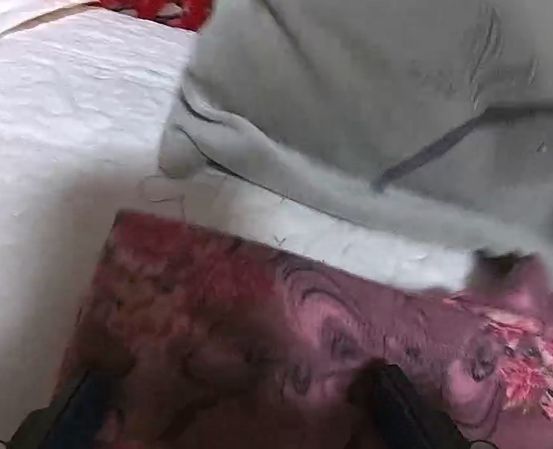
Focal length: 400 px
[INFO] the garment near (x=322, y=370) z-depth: 4.1 in
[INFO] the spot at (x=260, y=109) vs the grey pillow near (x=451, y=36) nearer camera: The grey pillow near (x=451, y=36)
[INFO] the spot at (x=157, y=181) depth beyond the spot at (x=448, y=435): 3.3 in
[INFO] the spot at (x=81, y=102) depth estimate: 7.2 in
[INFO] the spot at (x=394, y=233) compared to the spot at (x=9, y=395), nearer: The spot at (x=9, y=395)
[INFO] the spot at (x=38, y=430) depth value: 2.6 in
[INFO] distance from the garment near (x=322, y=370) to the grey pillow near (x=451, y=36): 4.5 in
